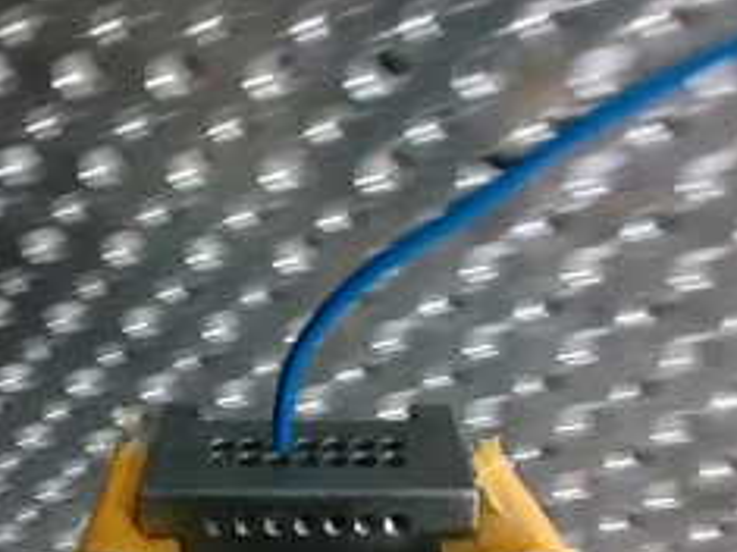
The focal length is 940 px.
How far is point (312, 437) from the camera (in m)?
0.13
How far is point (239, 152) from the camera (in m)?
0.19
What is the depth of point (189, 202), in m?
0.20
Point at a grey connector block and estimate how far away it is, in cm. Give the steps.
Pixel: (346, 506)
Endpoints: (142, 490), (475, 490)
Span in the image = 475 - 142 = 333 px
True span ≈ 4.1 cm
Depth = focal length × true span / span in the image = 940 × 4.1 / 333 = 11.6 cm
